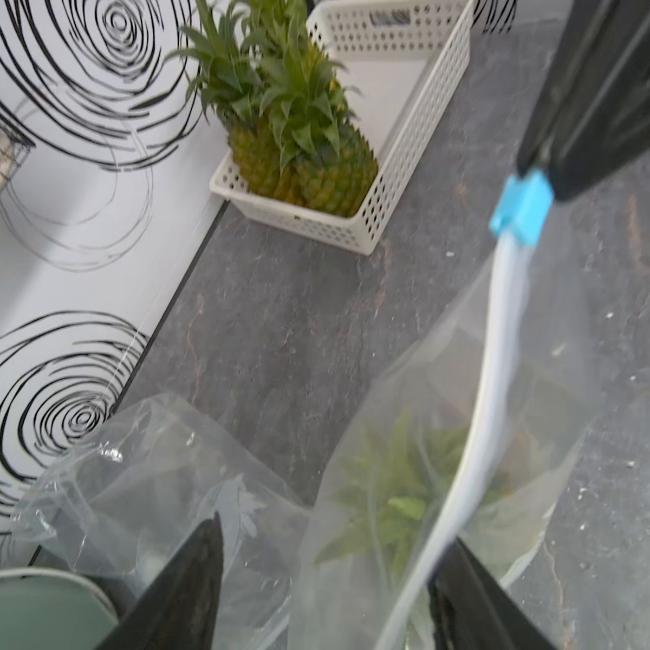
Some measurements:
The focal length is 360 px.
Along where the gripper points, the separation between its tips and the pineapple at (227, 82) is 37.7 cm.
The planar move that aligns the end effector with the pineapple at (227, 82) is 9.4 cm to the left and 13.1 cm up.
